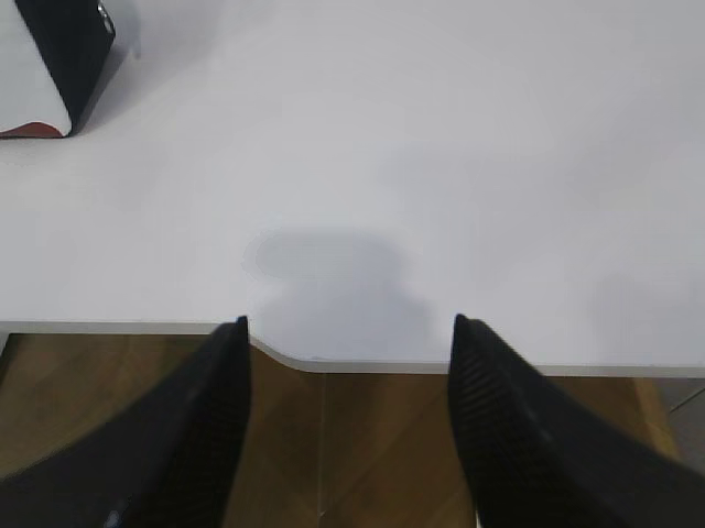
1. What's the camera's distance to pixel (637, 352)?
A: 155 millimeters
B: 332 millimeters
B
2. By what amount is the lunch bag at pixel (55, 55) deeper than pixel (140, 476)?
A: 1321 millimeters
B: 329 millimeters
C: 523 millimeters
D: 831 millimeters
B
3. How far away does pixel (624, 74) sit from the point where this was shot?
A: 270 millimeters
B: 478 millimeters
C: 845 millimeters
B
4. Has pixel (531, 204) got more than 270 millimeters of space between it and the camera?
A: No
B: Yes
B
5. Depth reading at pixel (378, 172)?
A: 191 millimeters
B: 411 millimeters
B
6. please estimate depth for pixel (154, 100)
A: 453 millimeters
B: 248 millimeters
A
